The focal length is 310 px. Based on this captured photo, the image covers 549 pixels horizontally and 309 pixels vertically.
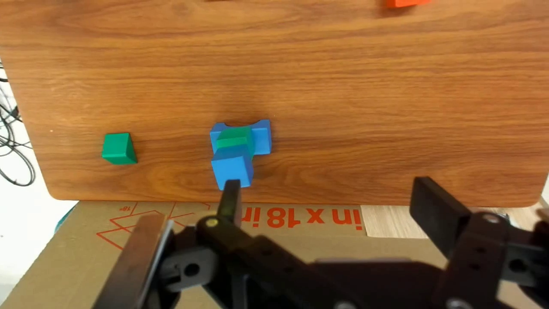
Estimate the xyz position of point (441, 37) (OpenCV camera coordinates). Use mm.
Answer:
(157, -112, 297)

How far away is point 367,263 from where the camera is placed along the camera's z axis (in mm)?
96

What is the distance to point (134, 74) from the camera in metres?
0.34

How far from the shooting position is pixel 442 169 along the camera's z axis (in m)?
0.35

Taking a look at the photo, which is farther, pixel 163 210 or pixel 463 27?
pixel 163 210

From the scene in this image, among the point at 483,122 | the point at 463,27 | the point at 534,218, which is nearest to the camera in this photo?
the point at 463,27

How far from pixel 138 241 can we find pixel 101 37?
304 millimetres

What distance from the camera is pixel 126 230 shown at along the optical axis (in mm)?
374

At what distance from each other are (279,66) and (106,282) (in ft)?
0.89

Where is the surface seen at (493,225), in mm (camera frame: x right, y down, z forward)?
(78, 25, 113)

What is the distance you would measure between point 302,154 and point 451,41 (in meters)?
0.18

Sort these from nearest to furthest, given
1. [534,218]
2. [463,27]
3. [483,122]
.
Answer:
[463,27] < [483,122] < [534,218]

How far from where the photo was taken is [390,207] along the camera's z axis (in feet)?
1.25

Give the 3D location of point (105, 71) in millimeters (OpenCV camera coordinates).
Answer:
(-184, -91, 342)

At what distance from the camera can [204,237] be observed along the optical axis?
107 millimetres

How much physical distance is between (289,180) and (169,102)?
0.534 ft

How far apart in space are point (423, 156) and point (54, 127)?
428 millimetres

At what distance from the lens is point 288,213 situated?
1.276 feet

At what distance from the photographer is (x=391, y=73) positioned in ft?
1.03

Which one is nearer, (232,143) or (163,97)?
(232,143)

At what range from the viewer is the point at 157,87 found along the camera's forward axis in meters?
0.34

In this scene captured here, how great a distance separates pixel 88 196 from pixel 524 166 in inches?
20.42

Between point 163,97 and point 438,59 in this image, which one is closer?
point 438,59
